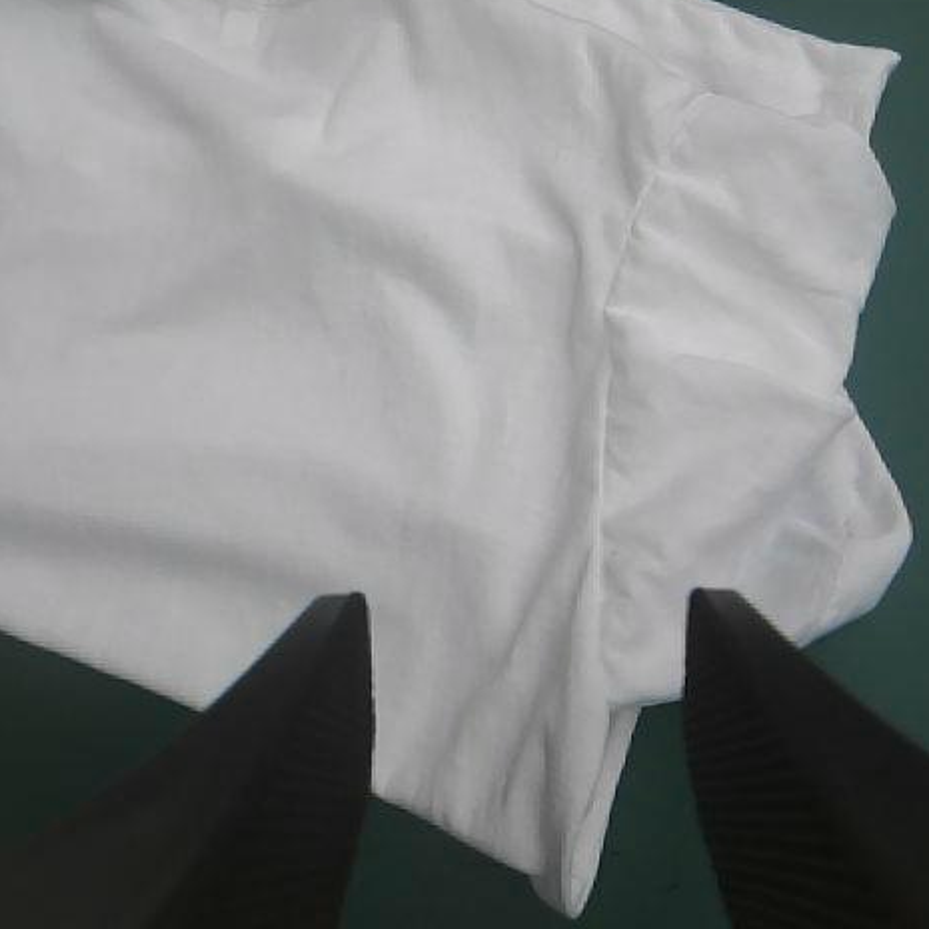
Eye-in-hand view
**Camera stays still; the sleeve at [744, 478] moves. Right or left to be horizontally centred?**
Left.

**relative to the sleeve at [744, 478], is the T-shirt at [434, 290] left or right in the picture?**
Left.

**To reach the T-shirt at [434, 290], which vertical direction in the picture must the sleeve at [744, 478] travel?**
Up.

